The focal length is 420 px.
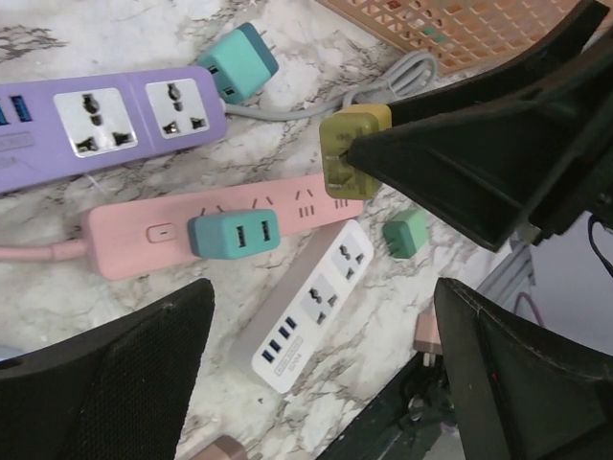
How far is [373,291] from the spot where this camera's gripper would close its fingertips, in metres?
0.303

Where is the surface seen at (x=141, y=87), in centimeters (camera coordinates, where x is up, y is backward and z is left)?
(8.4, -25.5, 9.7)

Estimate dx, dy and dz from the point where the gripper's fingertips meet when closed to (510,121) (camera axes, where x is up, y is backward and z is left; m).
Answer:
(0.064, -0.011, -0.076)

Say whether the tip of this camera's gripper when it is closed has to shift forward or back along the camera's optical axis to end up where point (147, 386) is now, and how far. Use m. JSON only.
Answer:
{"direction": "back", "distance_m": 0.049}

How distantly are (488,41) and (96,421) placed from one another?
1.629 feet

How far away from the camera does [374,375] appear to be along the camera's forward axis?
0.445 metres

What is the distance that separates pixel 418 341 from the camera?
1.596 feet

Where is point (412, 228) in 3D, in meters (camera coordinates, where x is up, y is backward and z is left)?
(0.002, -0.443, -0.116)

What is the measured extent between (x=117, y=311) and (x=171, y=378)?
0.182 meters

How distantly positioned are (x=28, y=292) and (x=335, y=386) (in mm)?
271

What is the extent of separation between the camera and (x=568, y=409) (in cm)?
6.1

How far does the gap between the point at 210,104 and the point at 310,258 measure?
0.148 m

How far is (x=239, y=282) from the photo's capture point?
0.334 metres

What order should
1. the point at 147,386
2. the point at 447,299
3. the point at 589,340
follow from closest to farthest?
the point at 147,386
the point at 447,299
the point at 589,340

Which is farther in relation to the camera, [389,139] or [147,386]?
[389,139]

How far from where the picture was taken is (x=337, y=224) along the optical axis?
377mm

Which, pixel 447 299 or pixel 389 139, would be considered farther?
pixel 389 139

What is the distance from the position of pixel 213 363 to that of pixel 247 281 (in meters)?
0.067

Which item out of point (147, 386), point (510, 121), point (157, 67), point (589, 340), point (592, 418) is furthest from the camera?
point (589, 340)

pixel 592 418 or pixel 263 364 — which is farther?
pixel 263 364

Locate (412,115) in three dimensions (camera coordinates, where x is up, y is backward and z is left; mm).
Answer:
(61, -216, -56)

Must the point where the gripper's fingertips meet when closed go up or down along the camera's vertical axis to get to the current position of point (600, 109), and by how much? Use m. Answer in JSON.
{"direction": "up", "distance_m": 0.063}

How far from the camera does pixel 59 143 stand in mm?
228

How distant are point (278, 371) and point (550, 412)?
0.273 meters

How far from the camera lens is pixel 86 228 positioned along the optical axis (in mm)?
244

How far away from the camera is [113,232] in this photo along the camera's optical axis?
248mm

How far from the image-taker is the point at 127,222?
253 millimetres
